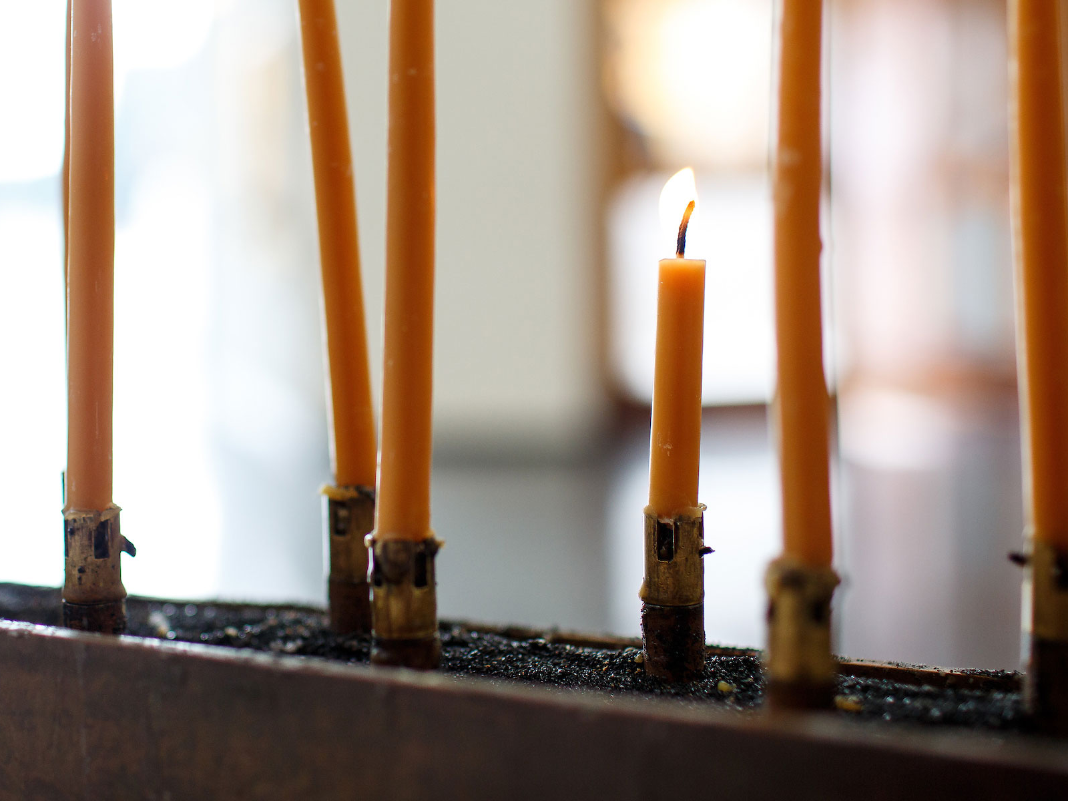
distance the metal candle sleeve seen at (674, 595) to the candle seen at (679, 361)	0.049 m
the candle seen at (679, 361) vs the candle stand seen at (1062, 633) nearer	the candle stand
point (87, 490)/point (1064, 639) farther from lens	point (87, 490)
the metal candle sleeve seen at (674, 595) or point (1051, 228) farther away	the metal candle sleeve seen at (674, 595)
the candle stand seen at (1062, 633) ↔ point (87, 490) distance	0.181 m
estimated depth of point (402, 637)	0.234 m
